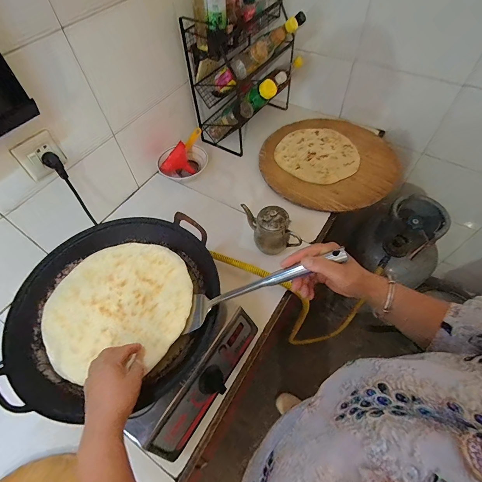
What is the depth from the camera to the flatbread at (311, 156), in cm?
96.3
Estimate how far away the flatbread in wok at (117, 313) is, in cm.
54.3
